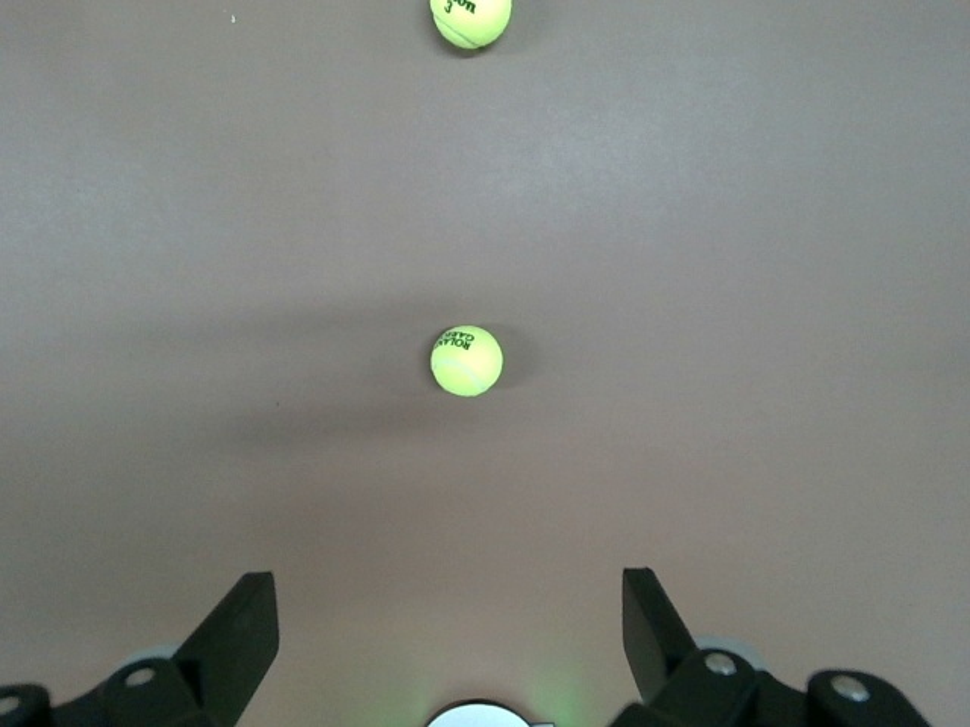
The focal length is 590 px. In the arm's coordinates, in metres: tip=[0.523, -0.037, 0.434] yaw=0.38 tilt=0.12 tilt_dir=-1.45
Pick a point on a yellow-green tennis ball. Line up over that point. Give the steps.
Yellow-green tennis ball: pixel (466, 355)
Where the gripper would land: (485, 331)
Offset right in the picture ~ -0.018 m
Offset up in the picture ~ -0.018 m
Picture right, in the arm's axes = (cos(yaw), sin(yaw)) = (cos(0.38), sin(0.38)) = (0.929, 0.371)
Picture up, in the arm's axes = (-sin(yaw), cos(yaw)) = (-0.371, 0.929)
Move = offset right * picture right + offset up * picture up = -0.018 * (0.929, 0.371) + (-0.018) * (-0.371, 0.929) = (-0.010, -0.023) m
New position = tip + move = (0.523, -0.037) + (-0.010, -0.023) = (0.513, -0.060) m
Length of the move = sqrt((-0.010)**2 + (-0.023)**2) = 0.025 m
Lined up before moving (within 0.02 m)? 0.025 >= 0.02, so no
